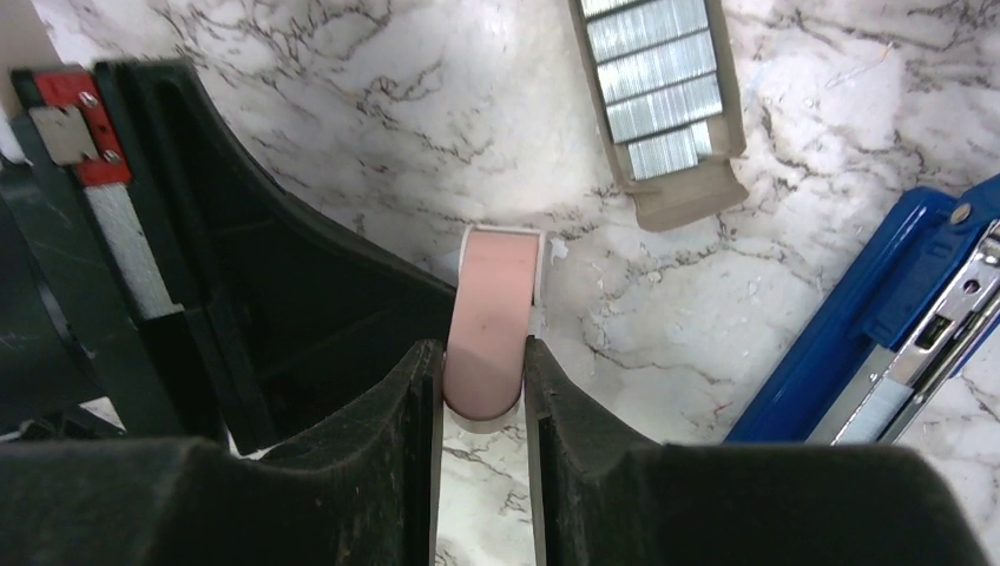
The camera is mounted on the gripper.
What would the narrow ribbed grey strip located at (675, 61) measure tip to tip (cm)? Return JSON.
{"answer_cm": 3.4}

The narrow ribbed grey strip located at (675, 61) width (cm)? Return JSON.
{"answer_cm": 1.2}

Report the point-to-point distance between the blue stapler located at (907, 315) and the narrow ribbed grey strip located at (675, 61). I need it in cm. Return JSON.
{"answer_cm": 10.0}

